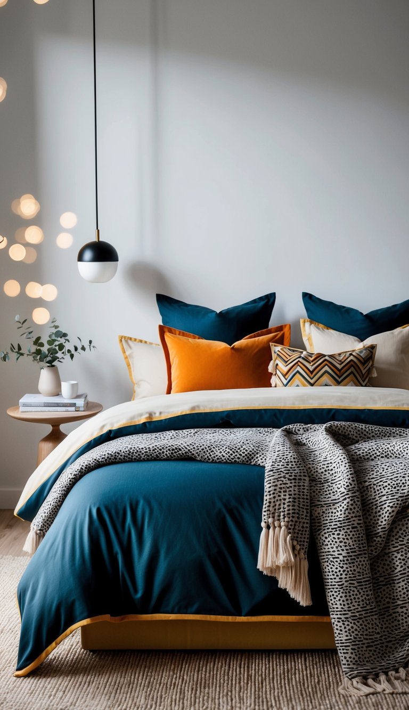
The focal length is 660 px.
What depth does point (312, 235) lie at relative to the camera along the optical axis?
3562mm

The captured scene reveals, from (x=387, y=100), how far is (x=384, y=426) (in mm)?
1996

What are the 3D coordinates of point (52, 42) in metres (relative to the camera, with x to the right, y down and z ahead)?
(-0.80, -1.65, 3.46)

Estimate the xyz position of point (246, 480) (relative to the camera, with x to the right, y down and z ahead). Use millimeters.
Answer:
(123, 367, 1921)

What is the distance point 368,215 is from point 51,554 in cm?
251

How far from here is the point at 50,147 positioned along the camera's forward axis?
351 centimetres

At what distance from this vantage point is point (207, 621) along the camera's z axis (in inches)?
76.0

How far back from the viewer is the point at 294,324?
142 inches

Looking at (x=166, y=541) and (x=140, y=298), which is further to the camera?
(x=140, y=298)

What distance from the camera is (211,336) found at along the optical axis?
10.9 ft

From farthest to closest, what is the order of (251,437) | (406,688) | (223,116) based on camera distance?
(223,116)
(251,437)
(406,688)

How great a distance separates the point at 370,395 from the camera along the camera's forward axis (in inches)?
96.3

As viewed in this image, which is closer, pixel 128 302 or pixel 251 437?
pixel 251 437

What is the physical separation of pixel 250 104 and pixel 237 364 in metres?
1.45

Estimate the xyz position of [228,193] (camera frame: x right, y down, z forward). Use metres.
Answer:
(0.13, -0.88, 3.55)

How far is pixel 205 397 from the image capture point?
246 cm

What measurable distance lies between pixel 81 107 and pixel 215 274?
114cm

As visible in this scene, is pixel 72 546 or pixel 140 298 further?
pixel 140 298

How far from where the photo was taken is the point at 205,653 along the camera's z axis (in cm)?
201

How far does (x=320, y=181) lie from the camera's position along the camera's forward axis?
11.6 feet

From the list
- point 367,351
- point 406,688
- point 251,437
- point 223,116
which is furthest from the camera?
point 223,116

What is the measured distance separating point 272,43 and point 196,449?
2.43m

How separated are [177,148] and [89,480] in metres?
2.15
